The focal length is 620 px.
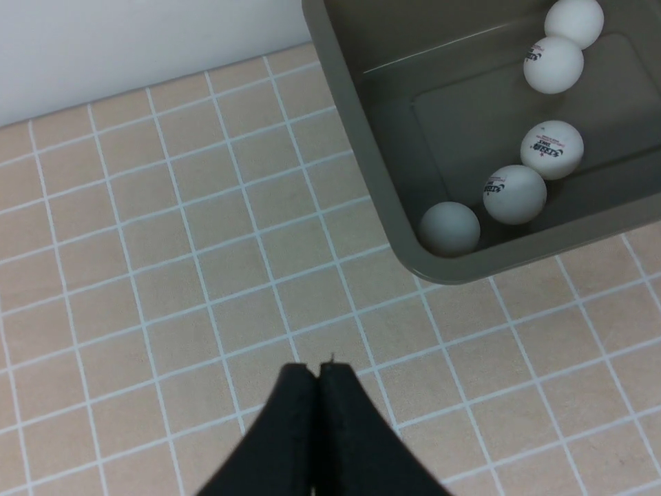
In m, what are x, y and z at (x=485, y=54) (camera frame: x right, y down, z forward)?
(0.118, -0.148, 0.486)

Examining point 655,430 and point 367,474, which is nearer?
point 367,474

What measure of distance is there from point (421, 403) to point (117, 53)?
0.328m

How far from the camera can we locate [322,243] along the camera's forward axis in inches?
17.51

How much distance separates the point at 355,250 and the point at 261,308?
0.256 ft

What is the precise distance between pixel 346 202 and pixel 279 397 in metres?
0.361

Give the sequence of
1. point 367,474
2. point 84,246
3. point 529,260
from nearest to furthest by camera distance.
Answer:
point 367,474 → point 529,260 → point 84,246

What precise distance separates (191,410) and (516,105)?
1.050ft

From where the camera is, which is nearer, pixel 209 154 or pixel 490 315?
pixel 490 315

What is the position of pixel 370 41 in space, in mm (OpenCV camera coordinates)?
(29, -151, 461)

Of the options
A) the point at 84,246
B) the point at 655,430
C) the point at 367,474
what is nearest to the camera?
the point at 367,474

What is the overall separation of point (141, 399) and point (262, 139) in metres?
0.209

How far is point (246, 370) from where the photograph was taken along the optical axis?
41.8 cm

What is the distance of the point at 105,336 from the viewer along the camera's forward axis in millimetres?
428

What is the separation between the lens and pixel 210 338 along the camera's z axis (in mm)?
425

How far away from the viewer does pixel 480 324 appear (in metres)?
0.422

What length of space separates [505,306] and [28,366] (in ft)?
1.081

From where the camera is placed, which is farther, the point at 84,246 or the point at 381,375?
the point at 84,246

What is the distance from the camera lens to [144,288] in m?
0.439

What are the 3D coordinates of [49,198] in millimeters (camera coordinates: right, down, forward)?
(-212, -37, 464)

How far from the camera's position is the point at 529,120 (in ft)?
1.530

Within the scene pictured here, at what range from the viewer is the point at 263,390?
0.413 metres

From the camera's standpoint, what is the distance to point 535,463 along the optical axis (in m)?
0.393
